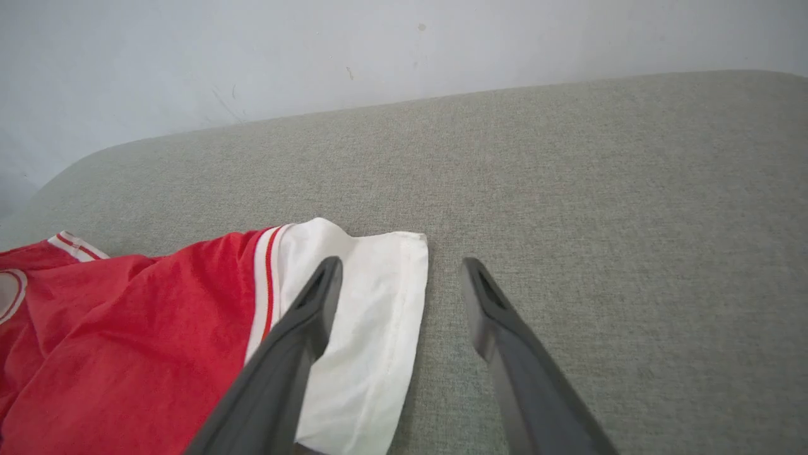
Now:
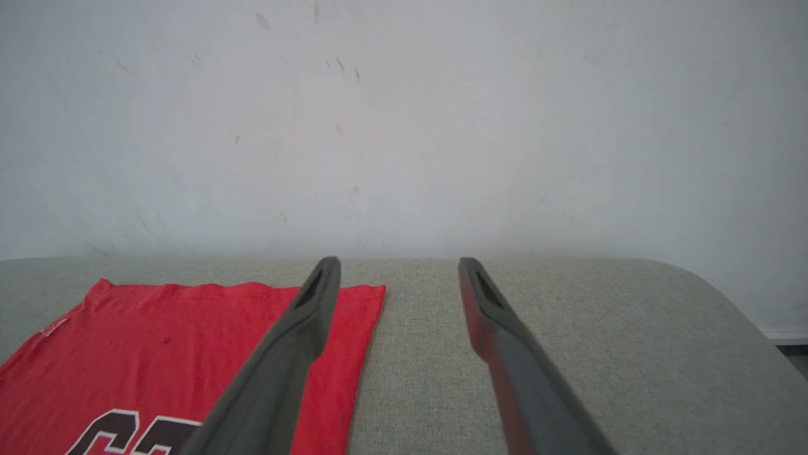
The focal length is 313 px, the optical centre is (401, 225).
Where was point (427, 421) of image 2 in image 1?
[523, 164]
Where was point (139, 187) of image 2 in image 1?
[214, 56]
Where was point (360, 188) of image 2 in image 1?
[425, 17]
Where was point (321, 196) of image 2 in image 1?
[386, 35]
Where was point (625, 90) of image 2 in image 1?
out of view
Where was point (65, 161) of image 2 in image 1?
[145, 39]
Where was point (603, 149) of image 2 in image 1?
out of view
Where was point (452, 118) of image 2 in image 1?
out of view
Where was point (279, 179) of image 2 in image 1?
[343, 21]
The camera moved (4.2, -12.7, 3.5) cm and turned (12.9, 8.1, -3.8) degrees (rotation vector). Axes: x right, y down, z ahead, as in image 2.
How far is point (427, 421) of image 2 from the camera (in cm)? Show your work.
In image 1: (523, 164)
Lens distortion: small
Without the rotation = (523, 164) rotated by (-12.9, -8.1, 3.8) degrees = (474, 243)
Disparity in y = 243 - 421 = -178 px
Pixels from centre = 243 - 225 = 18 px
Depth = (focal length * move down - pixels from centre * move ahead) / disparity = (313 * (-12.7) - 18 * 3.5) / (-178) = (-3975.1 - 63) / (-178) = -4038.1 / (-178) = 22.7 cm
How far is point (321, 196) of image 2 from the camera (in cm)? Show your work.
In image 1: (386, 35)
Lens distortion: small
Without the rotation = (386, 35) rotated by (-12.9, -8.1, 3.8) degrees = (354, 117)
Disparity in y = 117 - 196 = -79 px
Pixels from centre = 117 - 225 = -108 px
Depth = (focal length * move down - pixels from centre * move ahead) / disparity = (313 * (-12.7) - (-108) * 3.5) / (-79) = (-3975.1 - (-378)) / (-79) = -3597.1 / (-79) = 45.5 cm
